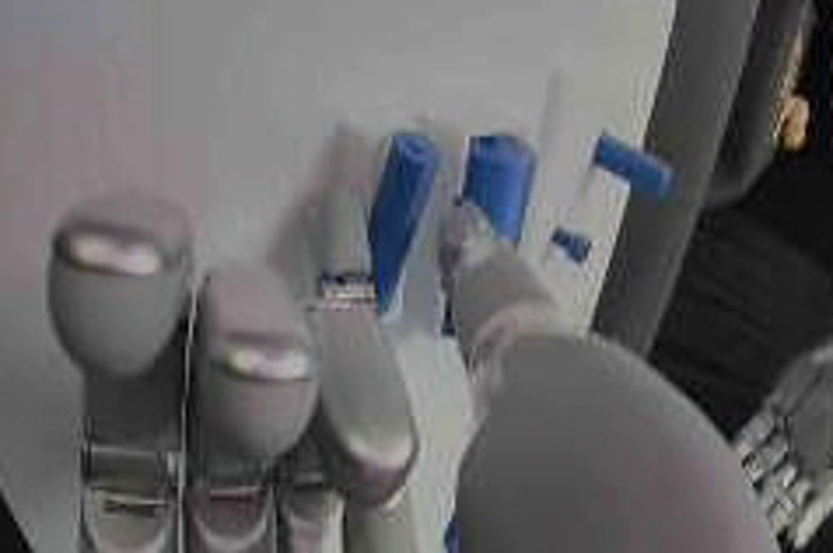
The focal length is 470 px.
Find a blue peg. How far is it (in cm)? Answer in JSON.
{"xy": [498, 183], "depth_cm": 15.3}
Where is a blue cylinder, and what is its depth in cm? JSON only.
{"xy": [407, 201], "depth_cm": 14.3}
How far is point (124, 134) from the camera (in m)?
0.094
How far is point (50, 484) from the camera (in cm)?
11.1
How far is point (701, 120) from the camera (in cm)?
45.8
